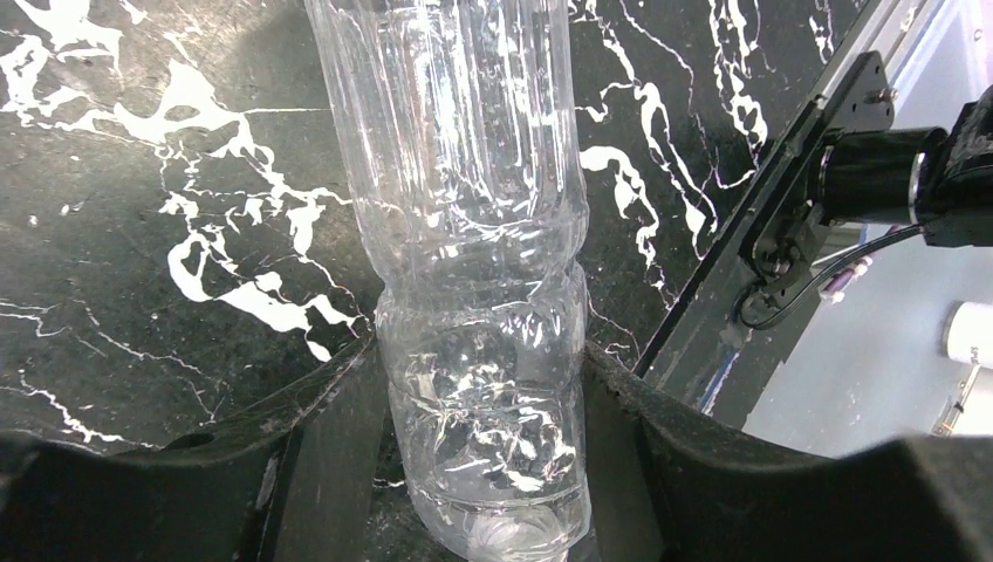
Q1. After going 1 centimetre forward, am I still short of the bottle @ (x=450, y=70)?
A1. yes

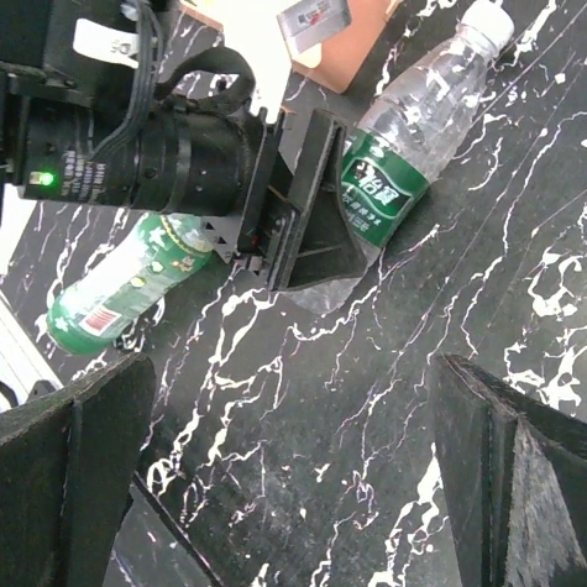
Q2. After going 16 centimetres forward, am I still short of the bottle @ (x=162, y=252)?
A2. yes

